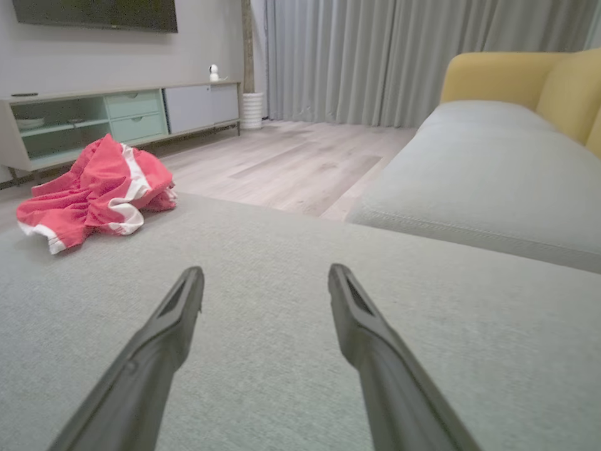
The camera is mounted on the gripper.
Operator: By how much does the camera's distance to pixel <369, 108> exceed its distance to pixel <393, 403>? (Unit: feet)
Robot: The gap is 12.1 feet.
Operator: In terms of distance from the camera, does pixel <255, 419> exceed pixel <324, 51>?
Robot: no
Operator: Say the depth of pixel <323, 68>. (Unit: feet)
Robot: The depth is 12.4 feet.
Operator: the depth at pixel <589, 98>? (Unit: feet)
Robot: Pixel <589, 98> sits about 4.4 feet away.
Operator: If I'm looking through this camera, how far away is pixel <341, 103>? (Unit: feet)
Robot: That's 12.6 feet.
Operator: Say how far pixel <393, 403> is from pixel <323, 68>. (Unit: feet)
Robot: Roughly 13.7 feet in a straight line.
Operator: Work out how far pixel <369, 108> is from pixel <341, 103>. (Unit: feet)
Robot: Just about 1.1 feet.
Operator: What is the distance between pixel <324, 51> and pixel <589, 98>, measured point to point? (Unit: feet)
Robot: They're about 9.6 feet apart.
